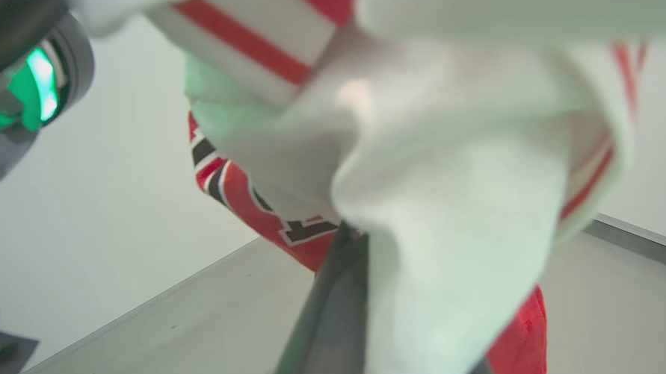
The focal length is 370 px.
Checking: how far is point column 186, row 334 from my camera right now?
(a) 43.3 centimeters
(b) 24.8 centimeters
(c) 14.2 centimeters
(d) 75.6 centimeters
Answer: (d) 75.6 centimeters
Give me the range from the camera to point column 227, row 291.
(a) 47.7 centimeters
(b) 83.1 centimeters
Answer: (b) 83.1 centimeters
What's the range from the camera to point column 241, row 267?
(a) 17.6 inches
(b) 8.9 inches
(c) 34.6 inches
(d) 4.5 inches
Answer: (c) 34.6 inches
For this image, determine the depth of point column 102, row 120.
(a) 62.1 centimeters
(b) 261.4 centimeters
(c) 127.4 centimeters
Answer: (a) 62.1 centimeters
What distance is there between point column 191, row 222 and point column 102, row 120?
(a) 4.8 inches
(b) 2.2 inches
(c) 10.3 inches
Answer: (c) 10.3 inches
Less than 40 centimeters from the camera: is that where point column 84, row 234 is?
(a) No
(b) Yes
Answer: (a) No
